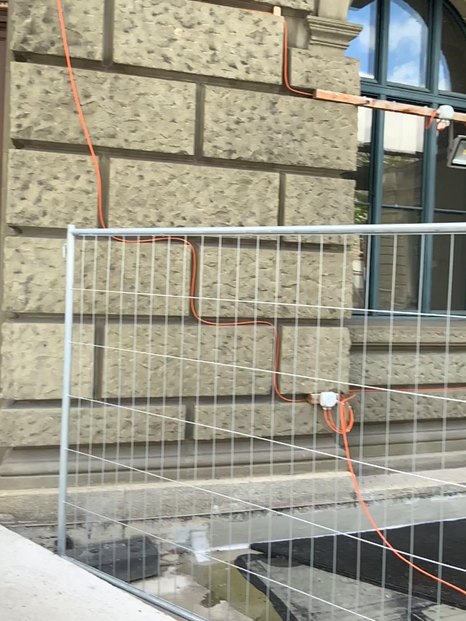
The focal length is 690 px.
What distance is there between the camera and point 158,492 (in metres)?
4.31

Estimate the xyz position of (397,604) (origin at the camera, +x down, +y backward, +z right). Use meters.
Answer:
(1.57, -3.72, 0.88)

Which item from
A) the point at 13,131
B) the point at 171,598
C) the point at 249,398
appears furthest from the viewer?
the point at 249,398

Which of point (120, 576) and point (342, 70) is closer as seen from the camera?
point (120, 576)

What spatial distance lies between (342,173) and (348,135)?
27cm

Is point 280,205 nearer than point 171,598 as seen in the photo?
No

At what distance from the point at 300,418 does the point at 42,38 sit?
9.43 ft

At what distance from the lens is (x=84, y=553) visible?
3970 millimetres

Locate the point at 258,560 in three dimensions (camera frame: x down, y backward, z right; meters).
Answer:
(1.51, -4.21, 0.16)

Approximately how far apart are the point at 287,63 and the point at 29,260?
2.08 m

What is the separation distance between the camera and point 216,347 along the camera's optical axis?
14.4 feet

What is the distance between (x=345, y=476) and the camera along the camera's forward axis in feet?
15.3

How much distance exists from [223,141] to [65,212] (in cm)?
109

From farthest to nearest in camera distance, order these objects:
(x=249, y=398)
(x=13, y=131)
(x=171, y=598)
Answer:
(x=249, y=398)
(x=13, y=131)
(x=171, y=598)

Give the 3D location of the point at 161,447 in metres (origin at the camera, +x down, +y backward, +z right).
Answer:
(0.85, -4.34, -0.44)

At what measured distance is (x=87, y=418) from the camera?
4.17 meters

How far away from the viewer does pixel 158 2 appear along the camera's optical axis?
4189mm

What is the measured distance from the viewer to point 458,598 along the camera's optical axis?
12.5 feet

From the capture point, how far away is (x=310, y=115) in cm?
452

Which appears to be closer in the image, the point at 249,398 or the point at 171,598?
the point at 171,598

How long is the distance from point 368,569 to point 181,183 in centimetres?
260

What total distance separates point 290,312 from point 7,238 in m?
1.83

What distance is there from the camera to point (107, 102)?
413 centimetres
